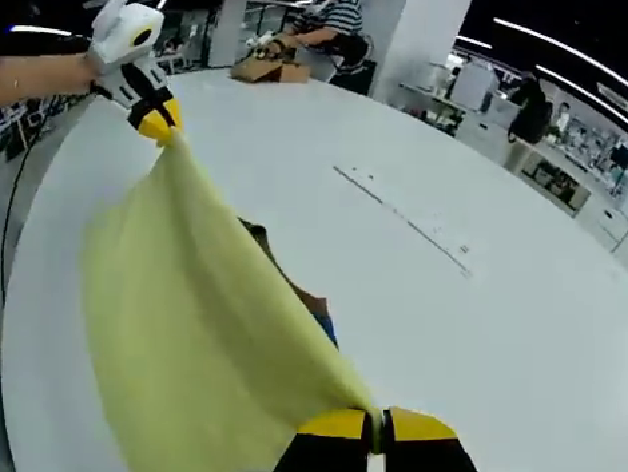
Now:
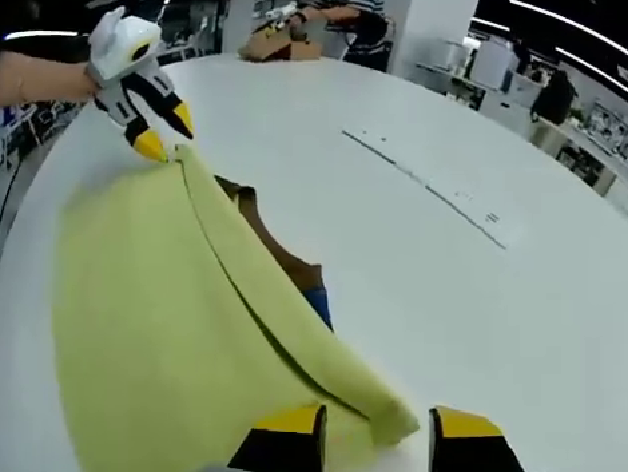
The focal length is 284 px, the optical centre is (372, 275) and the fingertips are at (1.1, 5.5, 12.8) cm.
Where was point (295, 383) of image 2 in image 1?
[312, 396]
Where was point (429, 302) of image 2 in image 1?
[412, 325]
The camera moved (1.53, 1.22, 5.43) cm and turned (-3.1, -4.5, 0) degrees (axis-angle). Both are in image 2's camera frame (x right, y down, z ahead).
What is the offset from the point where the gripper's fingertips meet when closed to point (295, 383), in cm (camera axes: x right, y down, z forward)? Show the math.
In image 1: (312, 396)
Lens distortion: small
With the camera's turn undone = (312, 396) rotated by (3.1, 4.5, 0) degrees = (336, 377)
Parallax in x = 336 - 295 = 41 px
Pixels from centre = 336 - 372 = -36 px
Depth = (focal length * move right - pixels from centre * move ahead) / parallax = (284 * 1.53 - (-36) * 5.43) / 41 = (434.52 - (-195.48)) / 41 = 630 / 41 = 15.4 cm
Right of the camera: about -4.5 cm
Down from the camera: about 6.3 cm
From the fingertips = (right, down, depth) - fingertips = (-4.5, 6.3, 15.4) - (1.1, 5.5, 12.8) = (-5.6, 0.8, 2.6) cm
Between the fingers? no
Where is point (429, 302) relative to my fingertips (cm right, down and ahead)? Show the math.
In image 1: (412, 325)
Lens distortion: small
With the camera's turn undone = (412, 325) rotated by (3.1, 4.5, 0) degrees = (435, 310)
Parallax in y = 310 - 302 = 8 px, too small to triangulate
Depth by eye: about 20.9 cm
Right of the camera: about 4.3 cm
Down from the camera: about 2.1 cm
From the fingertips = (right, down, depth) - fingertips = (4.3, 2.1, 20.9) - (1.1, 5.5, 12.8) = (3.2, -3.4, 8.1) cm
Between the fingers? no
